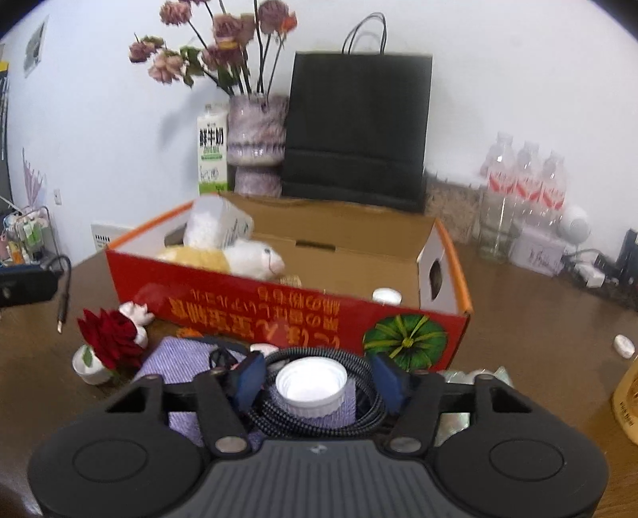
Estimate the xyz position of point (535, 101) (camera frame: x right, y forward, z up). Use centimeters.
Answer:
(43.4, 38.7, 37.7)

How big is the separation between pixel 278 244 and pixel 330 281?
12.5cm

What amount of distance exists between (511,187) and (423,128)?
212mm

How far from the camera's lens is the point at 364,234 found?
0.402m

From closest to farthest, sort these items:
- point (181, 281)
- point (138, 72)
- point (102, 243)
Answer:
point (181, 281) → point (138, 72) → point (102, 243)

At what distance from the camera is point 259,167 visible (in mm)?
548

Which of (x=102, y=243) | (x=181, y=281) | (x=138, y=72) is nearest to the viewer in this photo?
(x=181, y=281)

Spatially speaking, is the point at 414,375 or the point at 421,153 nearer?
the point at 414,375

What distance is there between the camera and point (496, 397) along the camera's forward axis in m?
0.076

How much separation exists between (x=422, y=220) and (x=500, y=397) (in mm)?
330

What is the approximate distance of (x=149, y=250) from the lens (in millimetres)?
293

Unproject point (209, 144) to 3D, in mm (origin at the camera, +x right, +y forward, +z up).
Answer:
(-241, 565, 314)

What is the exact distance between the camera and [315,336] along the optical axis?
8.48 inches

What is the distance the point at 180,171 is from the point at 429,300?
769 millimetres

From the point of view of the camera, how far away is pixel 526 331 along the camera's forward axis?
0.280 m

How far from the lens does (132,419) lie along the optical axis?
0.056m

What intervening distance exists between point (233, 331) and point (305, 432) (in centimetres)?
12.3

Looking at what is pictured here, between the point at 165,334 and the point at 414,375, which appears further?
the point at 165,334

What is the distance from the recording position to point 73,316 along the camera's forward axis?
0.831 feet

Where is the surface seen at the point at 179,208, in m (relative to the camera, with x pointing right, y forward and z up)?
(-0.182, 0.345, 0.102)

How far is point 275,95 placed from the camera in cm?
47.7

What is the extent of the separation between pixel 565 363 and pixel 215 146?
2.336 ft

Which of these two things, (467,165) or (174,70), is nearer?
(174,70)
